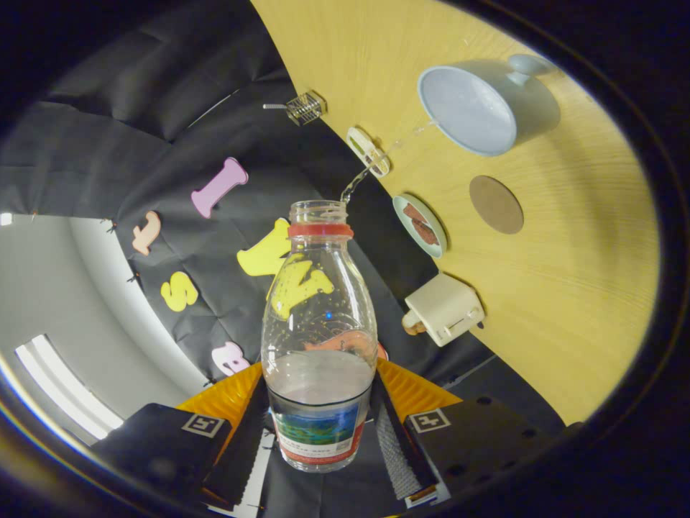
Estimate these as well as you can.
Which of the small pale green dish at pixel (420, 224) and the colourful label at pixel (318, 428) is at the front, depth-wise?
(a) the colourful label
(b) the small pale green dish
a
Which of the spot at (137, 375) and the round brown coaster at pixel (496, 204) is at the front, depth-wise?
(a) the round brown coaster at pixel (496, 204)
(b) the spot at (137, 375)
a
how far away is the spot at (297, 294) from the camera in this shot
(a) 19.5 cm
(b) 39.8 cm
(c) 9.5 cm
c
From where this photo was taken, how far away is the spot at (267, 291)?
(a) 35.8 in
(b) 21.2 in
a
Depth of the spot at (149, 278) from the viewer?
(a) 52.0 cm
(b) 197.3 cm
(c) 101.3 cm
c
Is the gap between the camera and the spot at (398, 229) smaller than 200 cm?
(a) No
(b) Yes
b
